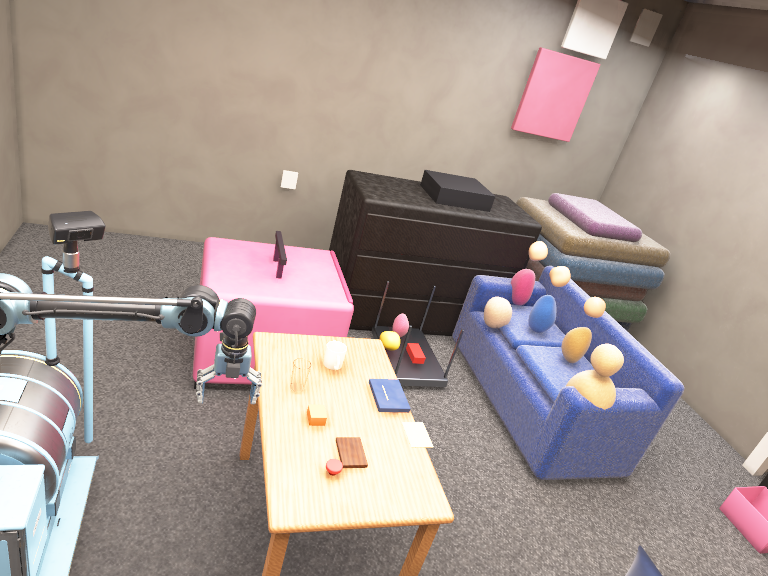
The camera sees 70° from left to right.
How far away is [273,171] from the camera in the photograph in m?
4.396

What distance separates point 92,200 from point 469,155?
3.061 m

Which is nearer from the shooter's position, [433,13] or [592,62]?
[433,13]

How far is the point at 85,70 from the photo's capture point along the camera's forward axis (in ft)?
12.210

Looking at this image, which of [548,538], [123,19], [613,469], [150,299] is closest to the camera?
[150,299]

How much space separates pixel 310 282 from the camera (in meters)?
3.067

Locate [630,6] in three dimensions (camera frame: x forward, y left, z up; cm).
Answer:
(443.2, -199.9, 228.3)

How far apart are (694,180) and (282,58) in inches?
130.80

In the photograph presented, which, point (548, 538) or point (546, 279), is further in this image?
point (546, 279)

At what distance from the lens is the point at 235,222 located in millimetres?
4534

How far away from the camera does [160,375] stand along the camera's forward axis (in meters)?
3.049

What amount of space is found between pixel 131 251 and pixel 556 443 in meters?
3.279

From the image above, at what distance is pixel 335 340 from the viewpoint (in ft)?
8.145

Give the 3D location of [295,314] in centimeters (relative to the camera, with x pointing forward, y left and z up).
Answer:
(288.2, 46.7, -14.0)

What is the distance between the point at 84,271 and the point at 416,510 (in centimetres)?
305.8

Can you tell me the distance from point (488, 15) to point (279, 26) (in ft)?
5.226

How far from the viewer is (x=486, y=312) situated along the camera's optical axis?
363.9 cm

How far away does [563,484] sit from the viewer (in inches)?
121.47

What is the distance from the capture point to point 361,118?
4354mm

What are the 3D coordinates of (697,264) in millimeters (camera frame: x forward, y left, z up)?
(4235, -2430, 182)

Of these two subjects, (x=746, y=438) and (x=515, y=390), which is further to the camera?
(x=746, y=438)

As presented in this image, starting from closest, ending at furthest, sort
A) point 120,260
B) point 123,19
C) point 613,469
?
1. point 613,469
2. point 123,19
3. point 120,260

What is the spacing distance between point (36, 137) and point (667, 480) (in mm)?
4774
